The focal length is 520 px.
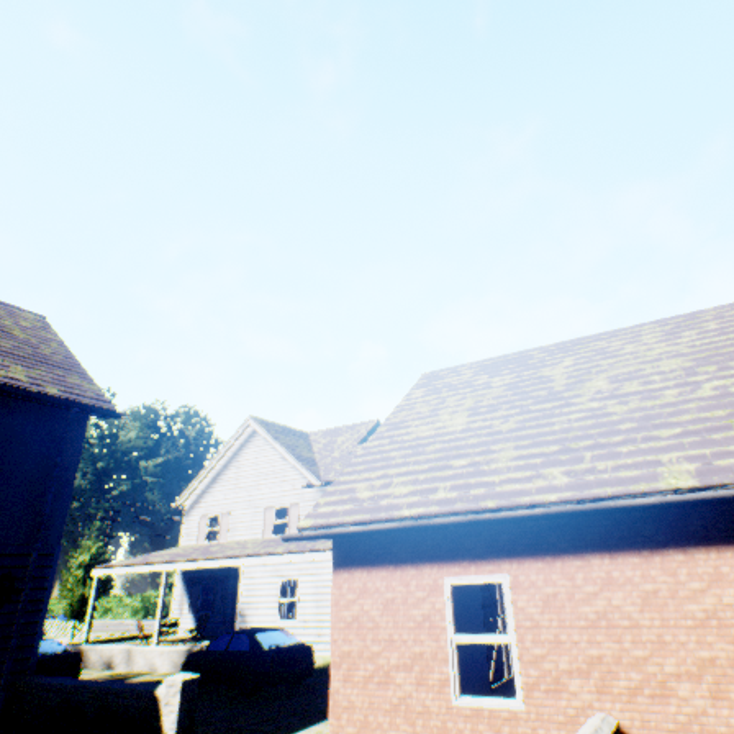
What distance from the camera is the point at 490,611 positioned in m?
14.4

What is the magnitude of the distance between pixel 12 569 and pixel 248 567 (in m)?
11.3

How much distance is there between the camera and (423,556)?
27.8 ft

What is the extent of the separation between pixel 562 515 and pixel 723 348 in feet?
17.6

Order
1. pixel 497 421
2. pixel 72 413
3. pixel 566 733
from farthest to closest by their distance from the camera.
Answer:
pixel 72 413, pixel 497 421, pixel 566 733

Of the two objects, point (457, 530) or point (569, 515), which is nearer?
point (569, 515)

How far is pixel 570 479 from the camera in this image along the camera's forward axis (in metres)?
7.64

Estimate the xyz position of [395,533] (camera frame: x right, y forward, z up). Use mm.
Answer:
(520, 8862, -2695)

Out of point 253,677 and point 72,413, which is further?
point 253,677

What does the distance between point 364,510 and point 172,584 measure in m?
44.0

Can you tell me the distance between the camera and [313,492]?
2877cm

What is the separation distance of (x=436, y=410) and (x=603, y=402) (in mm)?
3975

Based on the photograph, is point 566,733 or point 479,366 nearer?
point 566,733

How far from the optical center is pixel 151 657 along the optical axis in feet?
74.2

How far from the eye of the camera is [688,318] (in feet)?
37.8

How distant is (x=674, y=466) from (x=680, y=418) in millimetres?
1334

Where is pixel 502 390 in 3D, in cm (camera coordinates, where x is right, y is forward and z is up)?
(314, 1186, -53)

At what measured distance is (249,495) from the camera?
1227 inches

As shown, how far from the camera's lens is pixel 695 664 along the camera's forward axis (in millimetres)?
6218

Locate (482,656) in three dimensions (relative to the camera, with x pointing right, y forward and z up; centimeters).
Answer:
(286, 1311, -691)

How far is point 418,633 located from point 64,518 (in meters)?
10.2

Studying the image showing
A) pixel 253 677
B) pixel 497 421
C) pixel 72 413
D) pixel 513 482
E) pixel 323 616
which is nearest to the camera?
pixel 513 482

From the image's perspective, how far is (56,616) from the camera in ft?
206
